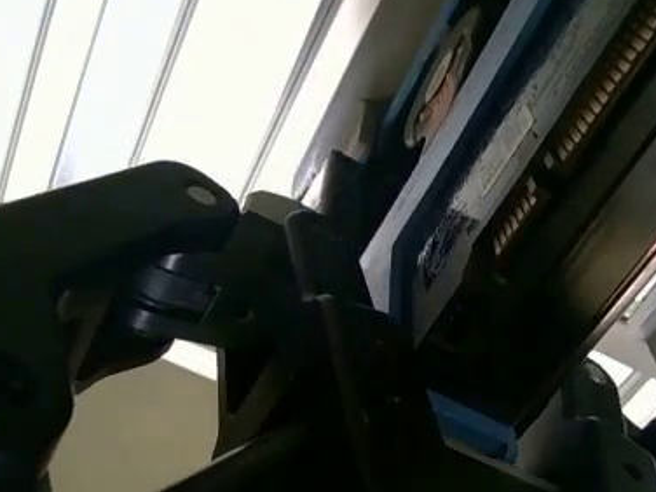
Let me know whether the spot at (337, 363) is farther from the camera than 14 cm. Format: JSON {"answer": false}
Depth of the disk near (573, 112) from the viewer in cm? Format: JSON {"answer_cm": 9.4}
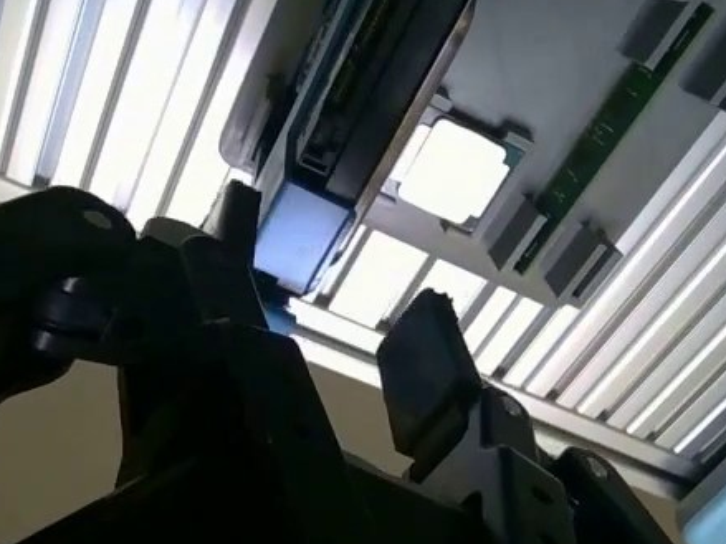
Let me know whether the disk near (377, 66) is farther from the camera than 10 cm. Format: JSON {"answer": true}
Depth of the spot at (501, 184) from the viewer in cm? Format: JSON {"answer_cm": 32.8}
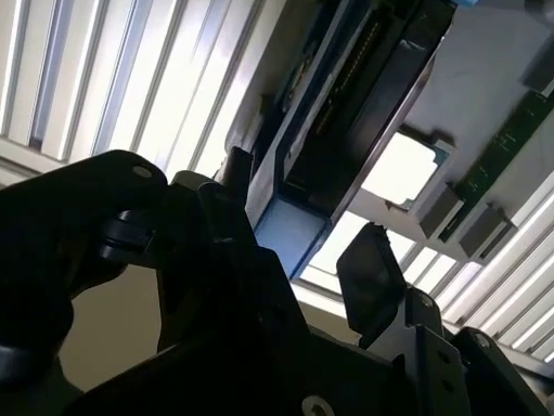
Let me know whether the disk near (359, 95) is farther from the camera than 27 cm. Format: JSON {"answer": false}
Depth of the spot at (247, 129) from the viewer in cm? Format: JSON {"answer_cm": 26.6}
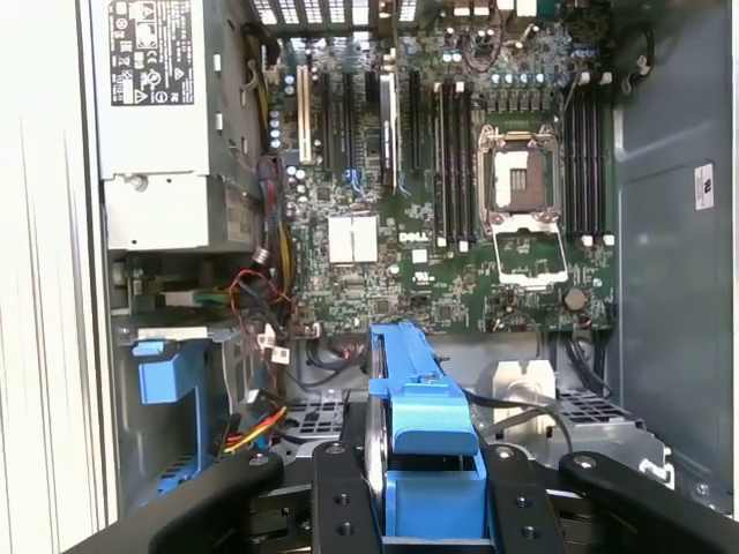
Let me know whether the motherboard near (462, 231) is farther from the camera than 90 cm. Format: JSON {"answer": false}
Depth of the spot at (393, 64) from the viewer in cm? Format: JSON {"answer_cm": 37.0}
